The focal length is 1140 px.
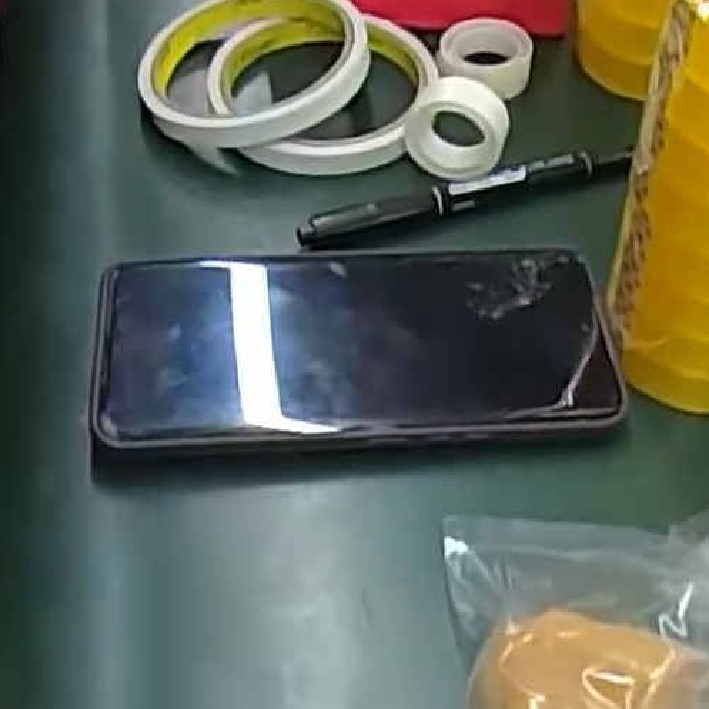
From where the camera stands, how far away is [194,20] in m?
0.449

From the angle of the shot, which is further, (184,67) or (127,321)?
(184,67)

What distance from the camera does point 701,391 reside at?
1.154 ft

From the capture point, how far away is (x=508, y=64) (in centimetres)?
43.8

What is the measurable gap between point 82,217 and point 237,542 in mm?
136

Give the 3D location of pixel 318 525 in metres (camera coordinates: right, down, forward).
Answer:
(-0.011, 0.051, 0.339)

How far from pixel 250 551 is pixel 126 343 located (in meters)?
0.075

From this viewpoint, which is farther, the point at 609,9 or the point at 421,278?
the point at 609,9

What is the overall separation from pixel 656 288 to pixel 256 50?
212 millimetres

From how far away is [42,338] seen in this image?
39.9 centimetres

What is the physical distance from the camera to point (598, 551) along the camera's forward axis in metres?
0.300

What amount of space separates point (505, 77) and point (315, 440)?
18.3 cm

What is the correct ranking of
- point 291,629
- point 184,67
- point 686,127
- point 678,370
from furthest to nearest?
point 184,67, point 678,370, point 291,629, point 686,127

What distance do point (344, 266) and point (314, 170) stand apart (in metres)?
0.061

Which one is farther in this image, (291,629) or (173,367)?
(173,367)

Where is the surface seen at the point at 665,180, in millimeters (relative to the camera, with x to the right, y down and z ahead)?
(82, -46, 300)

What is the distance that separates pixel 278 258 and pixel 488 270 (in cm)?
7.0

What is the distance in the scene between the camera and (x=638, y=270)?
33.3 centimetres

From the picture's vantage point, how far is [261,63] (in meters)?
0.465

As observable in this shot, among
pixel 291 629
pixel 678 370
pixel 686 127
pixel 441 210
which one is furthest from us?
pixel 441 210

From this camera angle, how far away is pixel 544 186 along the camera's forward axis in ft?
1.364

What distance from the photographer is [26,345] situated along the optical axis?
1.347 feet

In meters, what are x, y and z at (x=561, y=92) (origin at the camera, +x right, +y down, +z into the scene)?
(0.082, -0.105, 0.451)
